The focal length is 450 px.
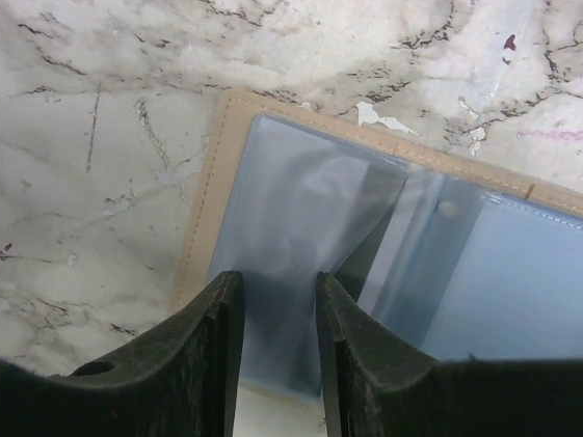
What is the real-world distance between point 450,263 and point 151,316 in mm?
111

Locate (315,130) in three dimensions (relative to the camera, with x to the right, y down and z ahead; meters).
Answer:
(0.008, -0.029, 0.147)

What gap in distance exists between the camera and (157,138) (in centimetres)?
15.8

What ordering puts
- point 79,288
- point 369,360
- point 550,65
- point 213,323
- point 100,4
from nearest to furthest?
point 369,360
point 213,323
point 550,65
point 100,4
point 79,288

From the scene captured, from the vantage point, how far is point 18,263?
0.179 m

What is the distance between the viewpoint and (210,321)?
9.9 cm

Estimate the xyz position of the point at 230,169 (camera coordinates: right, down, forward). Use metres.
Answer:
(-0.021, -0.017, 0.154)

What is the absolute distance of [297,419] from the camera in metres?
0.171

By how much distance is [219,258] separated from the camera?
0.160m

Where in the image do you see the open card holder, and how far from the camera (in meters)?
(527, 275), 0.140 meters

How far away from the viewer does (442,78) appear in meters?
0.138

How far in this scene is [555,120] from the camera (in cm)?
13.4

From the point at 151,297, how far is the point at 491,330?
0.397ft

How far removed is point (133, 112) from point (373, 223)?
0.091 m

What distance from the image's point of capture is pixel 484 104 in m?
0.137

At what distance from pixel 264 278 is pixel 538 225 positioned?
0.090 meters

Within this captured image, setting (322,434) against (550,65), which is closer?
(550,65)

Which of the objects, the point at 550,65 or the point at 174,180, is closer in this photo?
the point at 550,65
